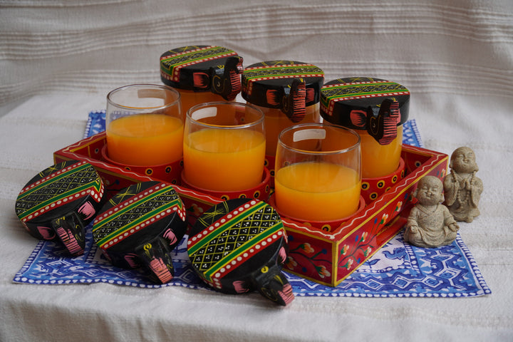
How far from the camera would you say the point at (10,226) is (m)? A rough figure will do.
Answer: Around 0.96 m
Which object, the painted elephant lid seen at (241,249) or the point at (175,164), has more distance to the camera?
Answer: The point at (175,164)
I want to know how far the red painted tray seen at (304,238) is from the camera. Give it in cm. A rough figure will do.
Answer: Around 85 cm
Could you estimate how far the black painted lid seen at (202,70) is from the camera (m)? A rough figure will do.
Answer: Around 0.99 m
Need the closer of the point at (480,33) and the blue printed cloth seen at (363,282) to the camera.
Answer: The blue printed cloth seen at (363,282)
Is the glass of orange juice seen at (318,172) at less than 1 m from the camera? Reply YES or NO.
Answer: YES
